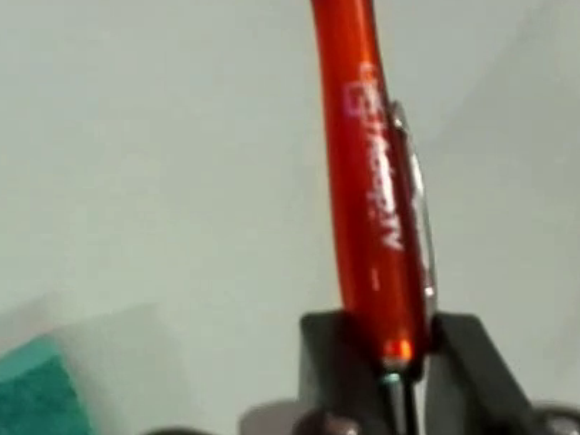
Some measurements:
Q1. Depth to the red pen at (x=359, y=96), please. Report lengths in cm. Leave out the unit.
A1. 16.9

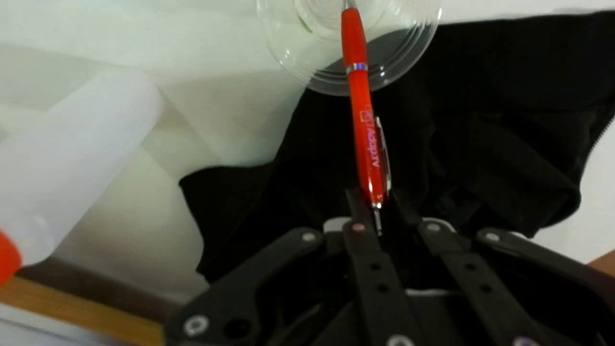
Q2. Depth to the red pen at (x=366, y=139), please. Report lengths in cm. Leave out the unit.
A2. 16.6

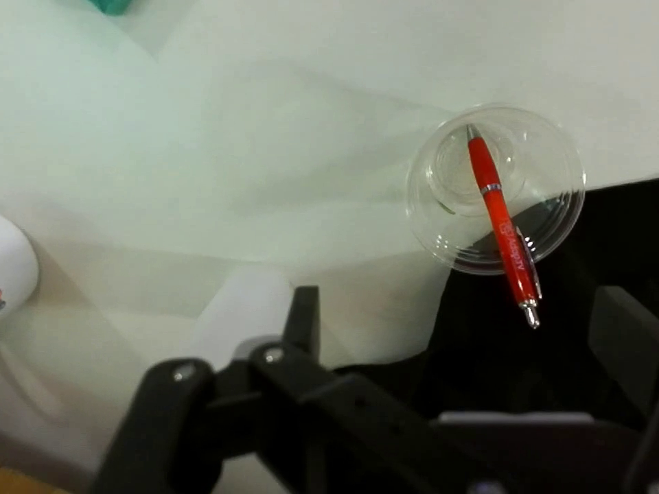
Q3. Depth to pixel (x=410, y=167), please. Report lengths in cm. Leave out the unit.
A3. 34.1

